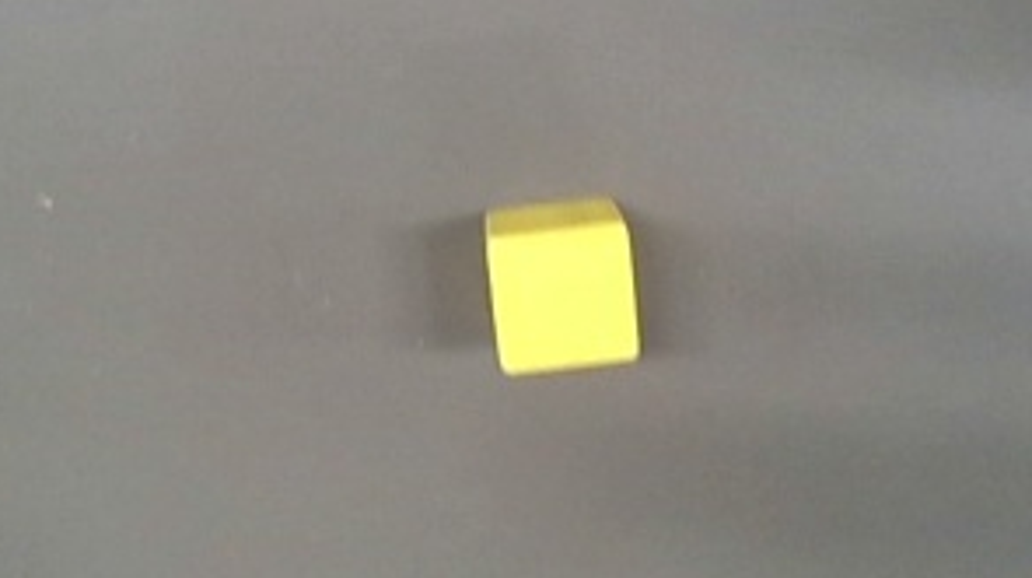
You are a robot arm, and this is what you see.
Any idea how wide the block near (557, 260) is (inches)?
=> 2.0 inches
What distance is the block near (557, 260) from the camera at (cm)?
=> 47.2 centimeters
